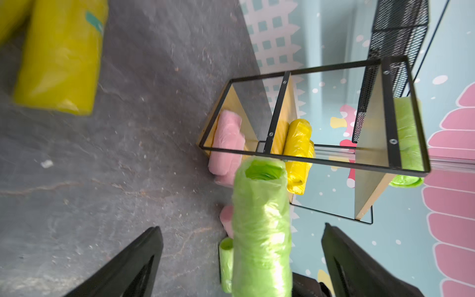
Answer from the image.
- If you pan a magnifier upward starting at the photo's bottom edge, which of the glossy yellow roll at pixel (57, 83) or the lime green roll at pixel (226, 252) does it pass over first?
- The lime green roll.
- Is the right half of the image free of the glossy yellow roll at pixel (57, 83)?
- Yes.
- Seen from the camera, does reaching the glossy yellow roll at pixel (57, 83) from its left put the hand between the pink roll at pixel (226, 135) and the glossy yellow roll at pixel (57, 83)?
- No.
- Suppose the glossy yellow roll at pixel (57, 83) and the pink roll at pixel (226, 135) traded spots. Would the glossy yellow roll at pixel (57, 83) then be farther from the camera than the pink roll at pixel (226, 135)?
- Yes.
